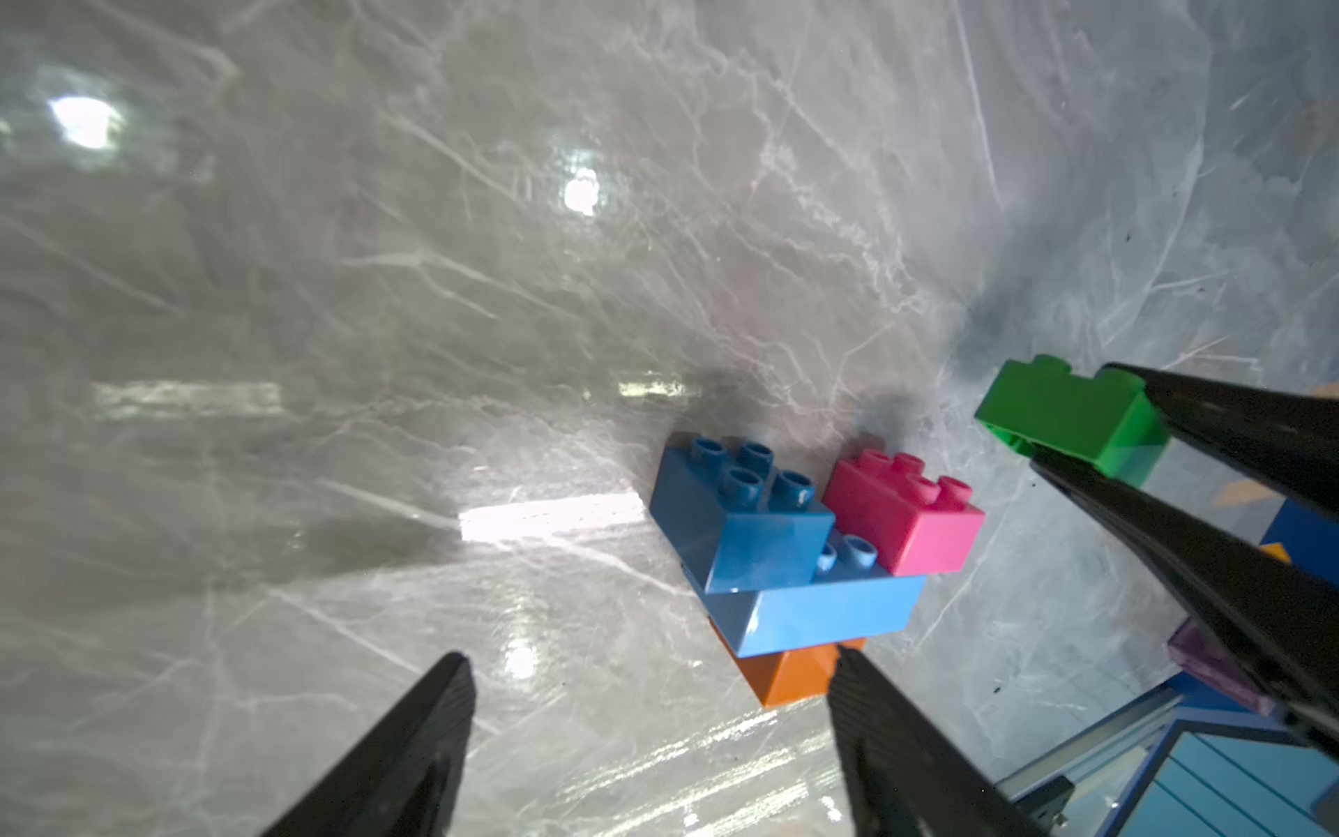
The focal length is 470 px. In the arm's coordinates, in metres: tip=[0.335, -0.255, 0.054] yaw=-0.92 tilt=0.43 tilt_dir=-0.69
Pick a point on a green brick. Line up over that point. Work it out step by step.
Green brick: at (1095, 420)
Spot straight below the gripper: (597, 558)
Offset right in the picture ~ 0.118 m
Offset up in the picture ~ 0.036 m
Picture right, in the arm's axes = (cos(yaw), sin(yaw)) = (cos(-0.92), sin(-0.92)) = (0.606, -0.796)
Picture up, in the arm's axes = (-sin(yaw), cos(yaw)) = (0.796, 0.606)
Move = offset right * picture right + offset up * picture up = 0.118 * (0.606, -0.796) + 0.036 * (0.796, 0.606) = (0.100, -0.072) m
Target = tip + move = (0.335, -0.255) + (0.100, -0.072) = (0.435, -0.327) m
Distance to move = sqrt(0.100**2 + (-0.072)**2) = 0.123 m
Already lined up (within 0.02 m)? 0.123 >= 0.02, so no
